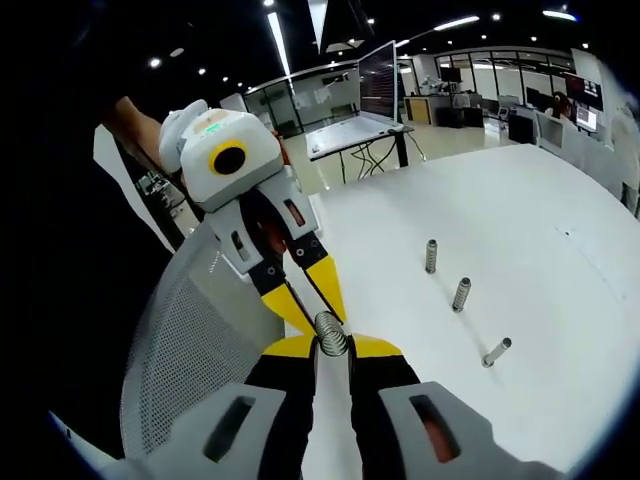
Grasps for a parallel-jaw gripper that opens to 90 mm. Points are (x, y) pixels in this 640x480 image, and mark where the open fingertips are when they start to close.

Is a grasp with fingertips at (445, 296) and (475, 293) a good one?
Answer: Yes

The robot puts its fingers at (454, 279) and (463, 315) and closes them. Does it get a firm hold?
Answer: Yes

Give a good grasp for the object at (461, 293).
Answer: [[439, 294], [481, 299]]

